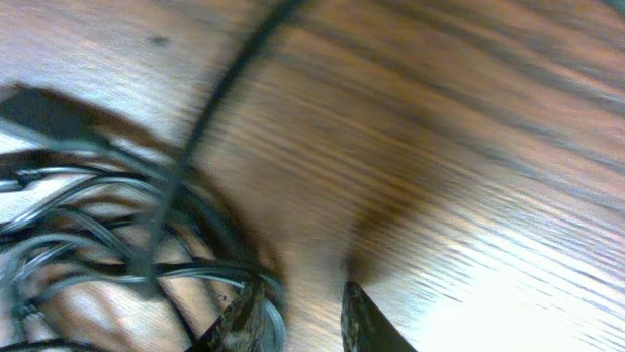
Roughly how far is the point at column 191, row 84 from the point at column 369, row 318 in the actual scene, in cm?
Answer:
7.6 centimetres
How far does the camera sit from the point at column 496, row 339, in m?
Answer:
0.093 metres
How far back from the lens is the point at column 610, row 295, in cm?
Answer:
8.2 centimetres
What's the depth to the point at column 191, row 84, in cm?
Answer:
9.2 centimetres
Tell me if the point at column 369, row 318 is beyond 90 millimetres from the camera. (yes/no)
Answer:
No
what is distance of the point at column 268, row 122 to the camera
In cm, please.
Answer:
9.0 centimetres
